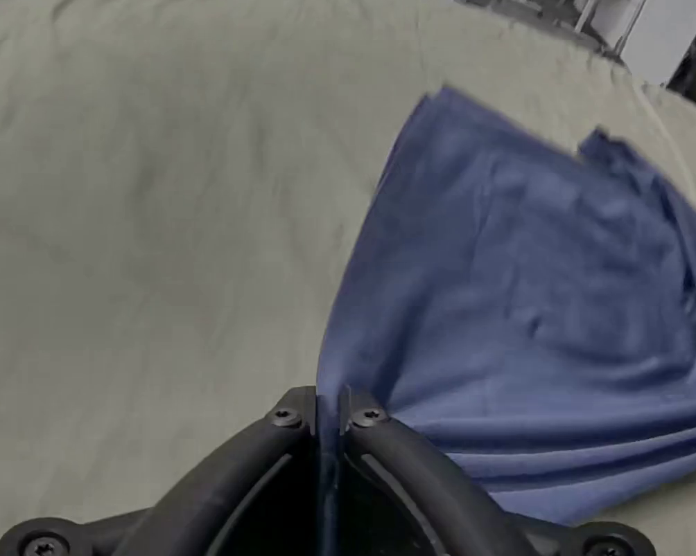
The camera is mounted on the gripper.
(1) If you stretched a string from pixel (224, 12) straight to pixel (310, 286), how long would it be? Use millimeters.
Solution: 439 mm.
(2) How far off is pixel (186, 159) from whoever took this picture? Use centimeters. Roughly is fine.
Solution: 28 cm.
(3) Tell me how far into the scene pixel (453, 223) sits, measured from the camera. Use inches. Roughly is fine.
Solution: 12 in.
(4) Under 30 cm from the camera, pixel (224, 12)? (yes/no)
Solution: No.
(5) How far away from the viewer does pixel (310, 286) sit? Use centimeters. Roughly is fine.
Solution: 25 cm.
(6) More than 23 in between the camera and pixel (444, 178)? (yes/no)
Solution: No.
